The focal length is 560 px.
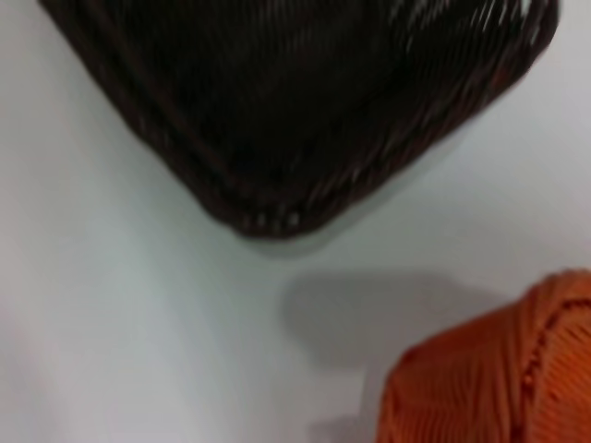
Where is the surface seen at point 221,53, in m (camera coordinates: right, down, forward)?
(-0.039, -0.081, 0.269)

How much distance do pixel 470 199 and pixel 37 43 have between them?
0.229 metres

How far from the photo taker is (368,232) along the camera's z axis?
0.924 ft

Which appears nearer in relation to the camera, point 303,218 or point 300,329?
point 303,218

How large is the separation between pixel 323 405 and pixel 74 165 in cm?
16.7

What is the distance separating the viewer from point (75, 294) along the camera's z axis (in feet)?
0.872

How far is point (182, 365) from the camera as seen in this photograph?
274mm

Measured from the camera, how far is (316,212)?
211 mm

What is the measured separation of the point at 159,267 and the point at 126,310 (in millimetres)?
26

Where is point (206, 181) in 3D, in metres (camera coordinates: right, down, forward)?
(-0.035, -0.015, 0.205)

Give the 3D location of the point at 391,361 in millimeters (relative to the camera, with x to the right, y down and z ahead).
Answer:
(45, 69, 280)

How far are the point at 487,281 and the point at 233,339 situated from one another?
0.133 meters

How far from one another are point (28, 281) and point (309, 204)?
0.143m

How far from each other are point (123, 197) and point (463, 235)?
0.173 m

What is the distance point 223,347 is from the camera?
276mm

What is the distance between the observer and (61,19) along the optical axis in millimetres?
201

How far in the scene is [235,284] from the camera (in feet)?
0.917

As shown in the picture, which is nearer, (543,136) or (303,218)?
(303,218)

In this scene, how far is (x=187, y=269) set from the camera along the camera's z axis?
0.281m

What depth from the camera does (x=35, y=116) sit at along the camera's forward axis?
0.269m
